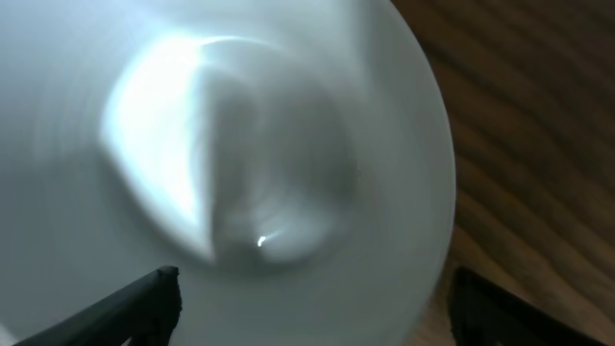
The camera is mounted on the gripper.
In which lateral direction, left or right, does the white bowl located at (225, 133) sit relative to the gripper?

left

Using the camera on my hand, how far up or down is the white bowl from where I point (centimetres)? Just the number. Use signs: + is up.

3.6

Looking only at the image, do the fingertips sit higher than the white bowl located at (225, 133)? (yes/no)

No

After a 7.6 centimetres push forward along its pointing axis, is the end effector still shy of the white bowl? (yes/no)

No

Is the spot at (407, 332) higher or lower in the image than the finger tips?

Lower

